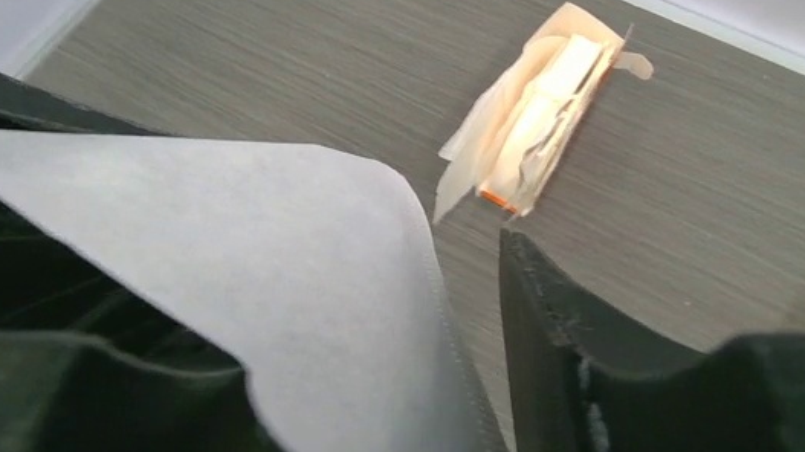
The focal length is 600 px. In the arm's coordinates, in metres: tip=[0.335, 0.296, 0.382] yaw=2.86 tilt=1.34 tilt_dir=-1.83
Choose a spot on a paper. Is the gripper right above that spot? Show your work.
Paper: at (506, 150)
Spot straight below the gripper: (470, 399)
Offset right in the image ≈ 0.033 m
Offset up in the image ≈ 0.182 m
Image right, in the arm's axes = (cos(yaw), sin(yaw)) = (cos(2.86), sin(2.86)) = (-0.961, 0.278)
Image up, in the arm's axes = (-sin(yaw), cos(yaw)) = (-0.278, -0.961)
Move = offset right * image right + offset up * image up = 0.033 * (-0.961, 0.278) + 0.182 * (-0.278, -0.961) = (-0.082, -0.166) m
Goal = tip + move = (0.335, 0.296) + (-0.082, -0.166) = (0.253, 0.130) m
Length of the move = sqrt((-0.082)^2 + (-0.166)^2) = 0.185 m
Lined up (within 0.02 m)? 0.185 >= 0.02, so no
